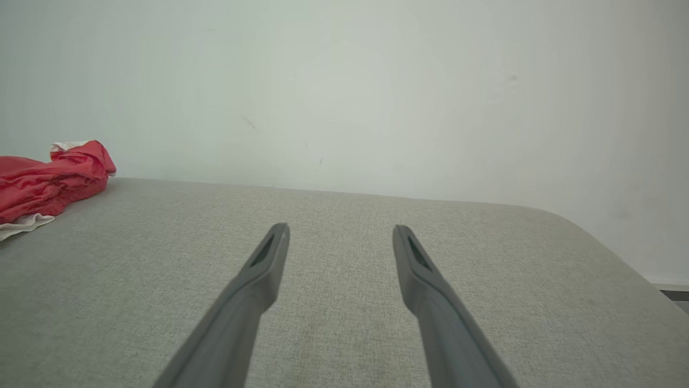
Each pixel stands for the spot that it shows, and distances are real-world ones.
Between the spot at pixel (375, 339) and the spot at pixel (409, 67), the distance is 50.7cm.
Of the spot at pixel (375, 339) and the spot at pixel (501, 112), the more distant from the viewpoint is the spot at pixel (501, 112).
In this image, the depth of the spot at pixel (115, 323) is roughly 20.2cm.
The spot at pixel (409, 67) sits 51.2cm from the camera.
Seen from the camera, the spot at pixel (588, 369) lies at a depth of 19.0cm.
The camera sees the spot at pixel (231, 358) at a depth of 6.2cm.
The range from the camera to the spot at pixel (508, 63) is 49.2cm.
